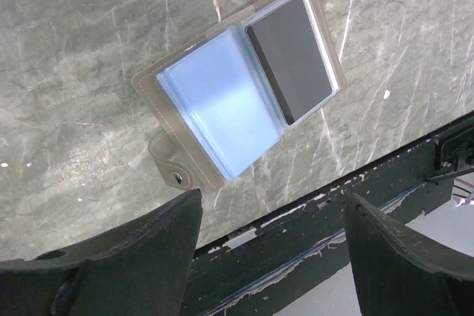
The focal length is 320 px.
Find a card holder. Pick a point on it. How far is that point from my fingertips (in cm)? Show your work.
Where the fingertips would meet: at (271, 197), depth ≈ 14.9 cm
Card holder: at (240, 84), depth ≈ 23.4 cm
Ahead = object depth - fingertip depth = 23.4 - 14.9 = 8.5 cm
Right of the fingertips ≈ -2.6 cm
Down from the fingertips ≈ -7.2 cm
Total distance = √(ahead² + right² + down²) = √(8.5² + (-2.6)² + (-7.2)²) = 11.4 cm
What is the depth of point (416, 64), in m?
0.36
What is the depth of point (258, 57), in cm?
23.5
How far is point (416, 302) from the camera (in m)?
0.07
